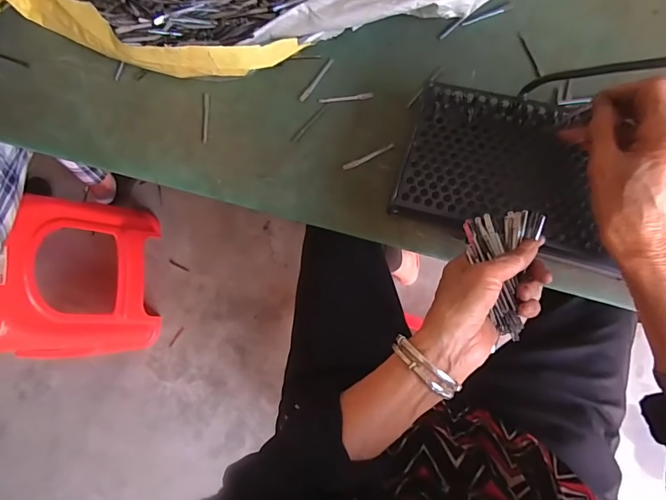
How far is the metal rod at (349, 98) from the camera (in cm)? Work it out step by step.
Edge pixels: (318, 102), (373, 95)
Real span ≈ 7.0 cm
Apparent span = √((373 - 318)² + (102 - 95)²) = 55 px
Focal length ≈ 390 px
Depth = focal length · real span / apparent span = 390 · 7.0 / 55 = 49.6 cm
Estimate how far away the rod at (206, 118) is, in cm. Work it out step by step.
Edge pixels: (206, 92), (205, 144)
Real span ≈ 6.7 cm
Apparent span = √((206 - 205)² + (144 - 92)²) = 52 px
Depth = focal length · real span / apparent span = 390 · 6.7 / 52 = 50.2 cm
